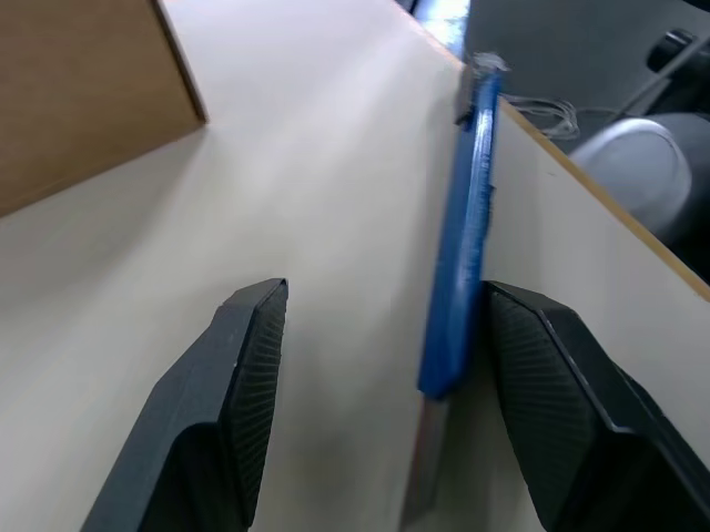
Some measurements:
Q: Measure the straight-line distance from the spot at (303, 375) to the spot at (470, 503). In cm, please.
A: 4.2 cm
Q: Roughly how much farther back than the spot at (303, 375) is the spot at (425, 225)? In cm, please.
A: 2.4 cm
Q: Say which is nearer to the lens: the spot at (540, 247) or the spot at (160, 90).
A: The spot at (540, 247)
Q: please estimate depth for the spot at (551, 194)
In cm, please.
A: 12.8 cm
Q: How far does the spot at (143, 417) lie from the point of view of this shot? In cm, please.
A: 6.1 cm
Q: How far back from the lens is the spot at (470, 503)? In cm, please.
A: 8.1 cm
